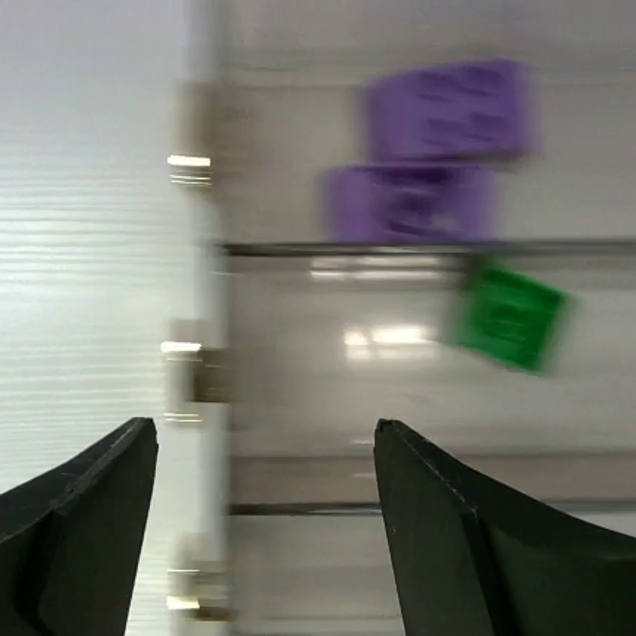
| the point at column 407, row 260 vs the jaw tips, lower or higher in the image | higher |
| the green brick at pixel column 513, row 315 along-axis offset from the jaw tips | 0.06 m |
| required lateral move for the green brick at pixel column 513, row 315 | right |
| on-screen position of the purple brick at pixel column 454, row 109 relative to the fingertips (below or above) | above |
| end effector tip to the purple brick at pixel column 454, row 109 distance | 0.14 m |
